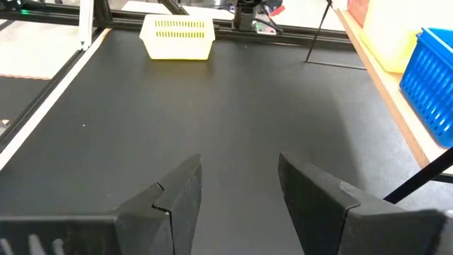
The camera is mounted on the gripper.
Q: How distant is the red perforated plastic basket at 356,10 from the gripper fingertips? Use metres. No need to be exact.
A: 0.41m.
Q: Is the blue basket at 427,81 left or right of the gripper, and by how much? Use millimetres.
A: Right: 182mm.
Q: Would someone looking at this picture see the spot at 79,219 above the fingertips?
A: No.
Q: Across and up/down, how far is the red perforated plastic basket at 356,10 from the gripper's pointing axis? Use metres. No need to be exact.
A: Right: 0.21m, then up: 0.10m.
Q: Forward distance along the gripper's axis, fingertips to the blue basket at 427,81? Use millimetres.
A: 124mm.
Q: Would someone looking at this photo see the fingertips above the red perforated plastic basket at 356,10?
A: No.
